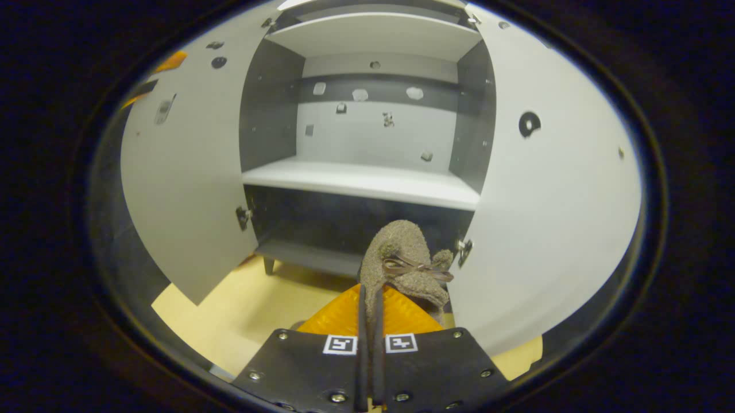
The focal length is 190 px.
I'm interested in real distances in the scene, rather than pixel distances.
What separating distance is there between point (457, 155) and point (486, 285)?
37.4cm

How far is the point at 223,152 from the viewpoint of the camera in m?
0.24

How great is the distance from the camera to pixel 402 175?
1.302ft

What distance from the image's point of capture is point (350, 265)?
352 millimetres

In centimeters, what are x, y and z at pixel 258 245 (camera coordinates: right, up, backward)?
(-28.1, -10.0, -40.1)

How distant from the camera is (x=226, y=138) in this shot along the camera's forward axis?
24.2 cm

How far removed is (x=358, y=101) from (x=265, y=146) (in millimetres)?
300

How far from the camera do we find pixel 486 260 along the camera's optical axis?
0.21m

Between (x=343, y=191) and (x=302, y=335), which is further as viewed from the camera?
(x=343, y=191)

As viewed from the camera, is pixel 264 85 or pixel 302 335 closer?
pixel 302 335

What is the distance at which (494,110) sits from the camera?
0.21 metres

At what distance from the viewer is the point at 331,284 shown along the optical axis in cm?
42.1

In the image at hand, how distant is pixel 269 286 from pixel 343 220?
0.29 metres

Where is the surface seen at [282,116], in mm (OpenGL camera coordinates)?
(-246, 303, -420)

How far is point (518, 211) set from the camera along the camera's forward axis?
15.9cm

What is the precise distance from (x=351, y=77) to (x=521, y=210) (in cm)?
56.6

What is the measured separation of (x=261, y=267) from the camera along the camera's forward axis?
437 mm

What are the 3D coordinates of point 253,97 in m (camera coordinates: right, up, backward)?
(-0.255, 0.285, -0.273)

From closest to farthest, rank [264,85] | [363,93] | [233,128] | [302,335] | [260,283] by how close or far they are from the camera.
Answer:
1. [302,335]
2. [233,128]
3. [264,85]
4. [260,283]
5. [363,93]

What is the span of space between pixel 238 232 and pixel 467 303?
462 mm

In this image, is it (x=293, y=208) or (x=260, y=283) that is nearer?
(x=260, y=283)

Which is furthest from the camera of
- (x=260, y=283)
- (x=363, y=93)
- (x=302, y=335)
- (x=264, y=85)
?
(x=363, y=93)

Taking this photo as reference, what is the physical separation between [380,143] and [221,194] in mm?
443
